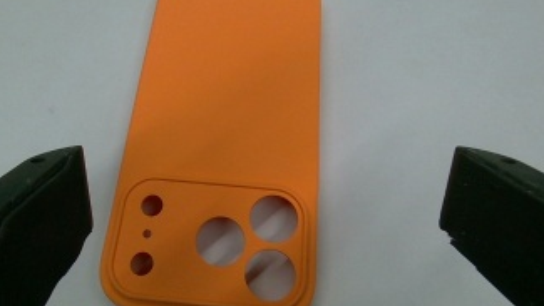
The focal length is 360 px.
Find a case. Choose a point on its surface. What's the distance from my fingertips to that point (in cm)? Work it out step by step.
Where the fingertips would meet: at (275, 165), depth ≈ 11.2 cm
Case: at (231, 101), depth ≈ 14.9 cm
Forward = object depth − fingertip depth = 14.9 − 11.2 = 3.7 cm
Right of the fingertips ≈ -1.4 cm
Down from the fingertips ≈ -2.6 cm
Straight-line distance = √(forward² + right² + down²) = √(3.7² + (-1.4)² + (-2.6)²) = 4.7 cm
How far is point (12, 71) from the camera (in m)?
0.167
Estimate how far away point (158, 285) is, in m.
0.122
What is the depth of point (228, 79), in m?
0.152
